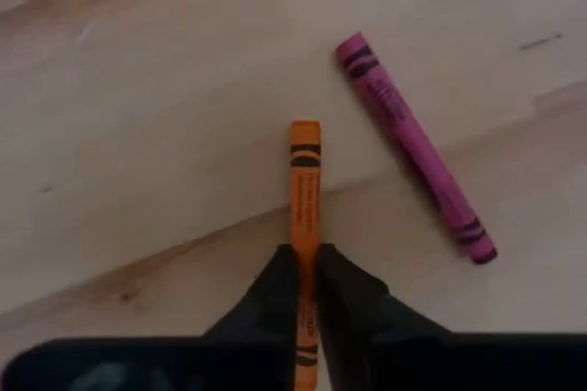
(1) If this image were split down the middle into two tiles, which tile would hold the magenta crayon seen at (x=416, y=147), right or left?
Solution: right
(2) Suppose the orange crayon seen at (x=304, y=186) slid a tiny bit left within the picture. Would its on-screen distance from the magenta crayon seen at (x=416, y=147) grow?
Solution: yes
